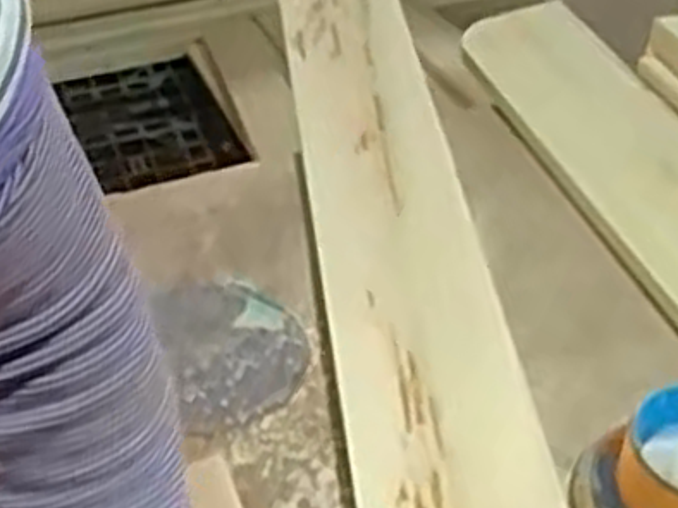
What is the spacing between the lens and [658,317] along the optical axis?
689 mm

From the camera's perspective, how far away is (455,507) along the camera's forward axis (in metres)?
0.57

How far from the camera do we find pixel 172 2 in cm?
205.0

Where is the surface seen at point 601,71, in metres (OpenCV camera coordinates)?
(0.194, -0.135, 0.868)

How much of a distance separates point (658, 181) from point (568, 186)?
57mm

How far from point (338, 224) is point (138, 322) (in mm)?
393

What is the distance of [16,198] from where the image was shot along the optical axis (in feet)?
0.97

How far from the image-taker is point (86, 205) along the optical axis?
33.5 centimetres

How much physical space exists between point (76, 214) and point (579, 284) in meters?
0.45

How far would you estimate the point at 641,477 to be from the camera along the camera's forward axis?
57.1 centimetres

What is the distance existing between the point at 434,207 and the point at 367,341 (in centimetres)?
11.6

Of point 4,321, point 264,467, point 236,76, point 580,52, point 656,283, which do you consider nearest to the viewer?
point 4,321

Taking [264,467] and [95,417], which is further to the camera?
[264,467]

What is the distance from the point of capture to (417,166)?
0.77 metres

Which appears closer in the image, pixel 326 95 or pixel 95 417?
pixel 95 417

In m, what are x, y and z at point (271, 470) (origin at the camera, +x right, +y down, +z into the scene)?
(-0.035, 0.112, 0.616)

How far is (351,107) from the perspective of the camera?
83.3 centimetres

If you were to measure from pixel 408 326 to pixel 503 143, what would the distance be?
22.4 cm

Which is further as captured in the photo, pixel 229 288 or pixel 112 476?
pixel 229 288

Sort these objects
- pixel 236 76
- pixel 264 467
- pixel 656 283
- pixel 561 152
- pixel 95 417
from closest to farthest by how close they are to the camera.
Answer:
1. pixel 95 417
2. pixel 264 467
3. pixel 656 283
4. pixel 561 152
5. pixel 236 76

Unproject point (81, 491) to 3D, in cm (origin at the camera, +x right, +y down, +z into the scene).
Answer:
(-7.9, 7.3, 36.3)

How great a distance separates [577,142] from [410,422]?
0.29 metres

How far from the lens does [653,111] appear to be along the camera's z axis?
2.714 feet
